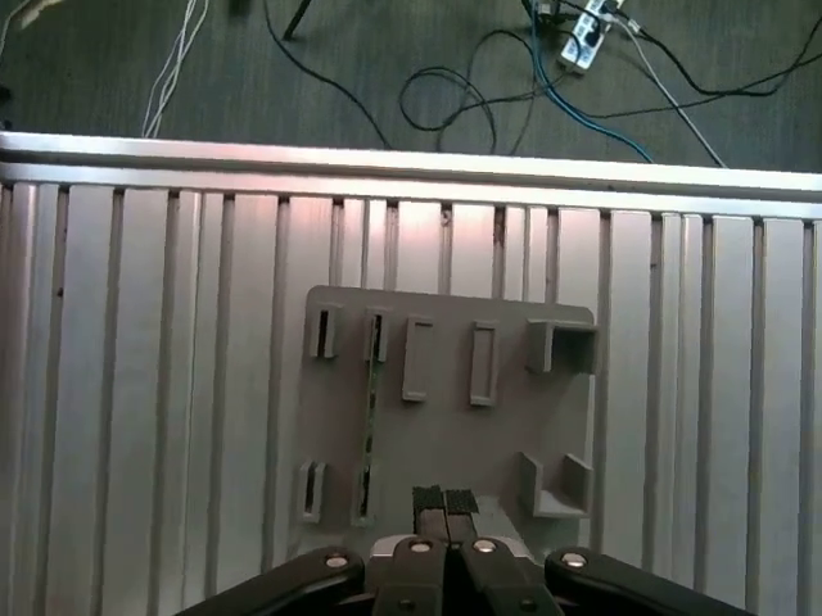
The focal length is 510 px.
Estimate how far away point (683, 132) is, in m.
1.235
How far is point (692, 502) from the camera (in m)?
0.373
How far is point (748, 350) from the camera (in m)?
0.378
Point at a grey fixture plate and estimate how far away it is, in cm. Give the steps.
Location: (480, 381)
Edge pixels: (298, 418), (584, 435)
Size in the image = sqrt((584 - 298)^2 + (435 - 418)^2) = 287 px
Real size ≈ 20.5 cm
Distance = focal length * real size / size in the image = 510 * 20.5 / 287 = 36.4 cm
